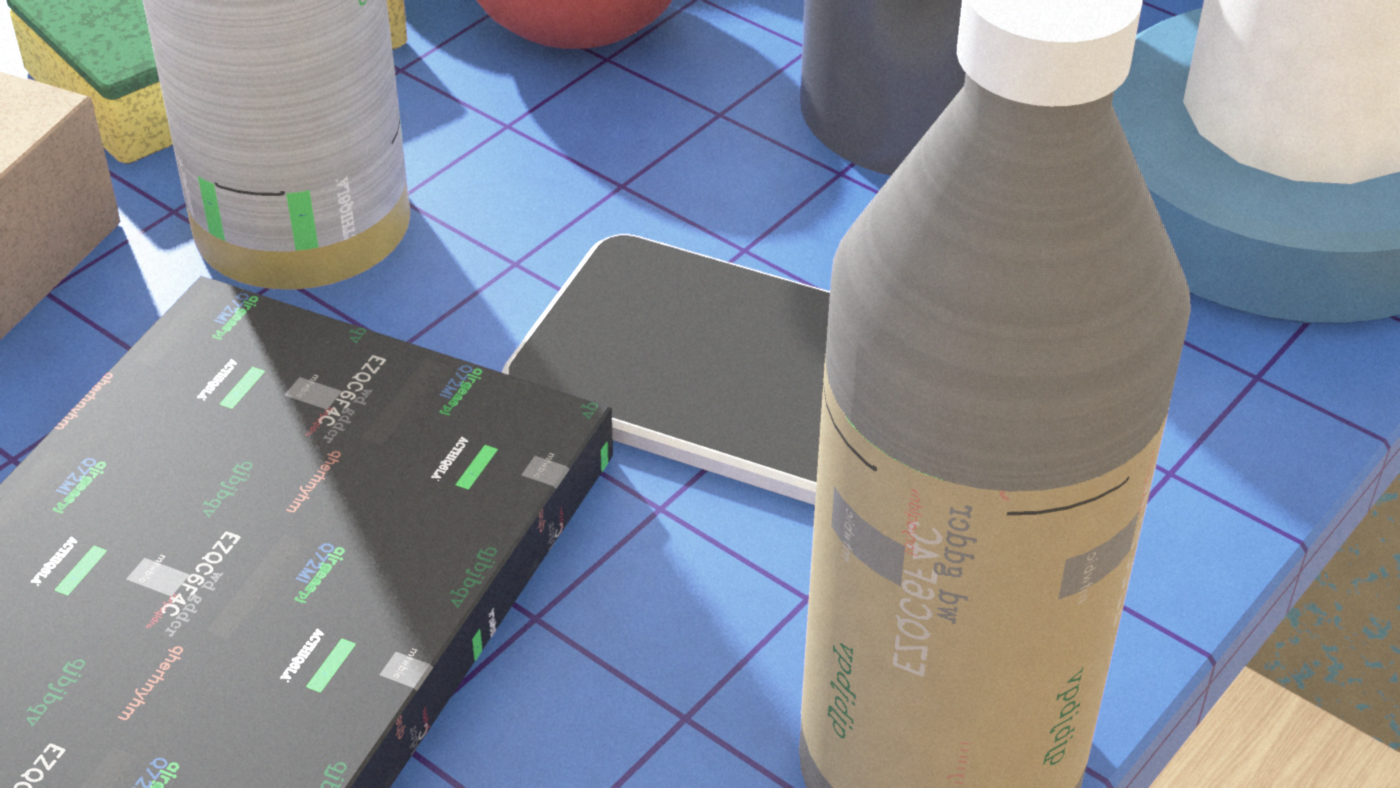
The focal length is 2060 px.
What's the distance from my viewpoint to the bottle at (990, 421) in m?
Answer: 0.374
Which object has the greater depth, the spot at pixel (79, 133) or the spot at pixel (234, 693)?
Answer: spot at pixel (79, 133)
What distance is the spot at pixel (1146, 555) from the camera at in m?
Answer: 0.547
Checking: how far is the spot at pixel (644, 686) from my camera right now in m?
Answer: 0.515
How much deeper does the spot at pixel (215, 52) sit in the image than the spot at pixel (856, 566) in m?
Answer: 0.144
What is the depth value of the spot at pixel (351, 134) in m?
Answer: 0.594
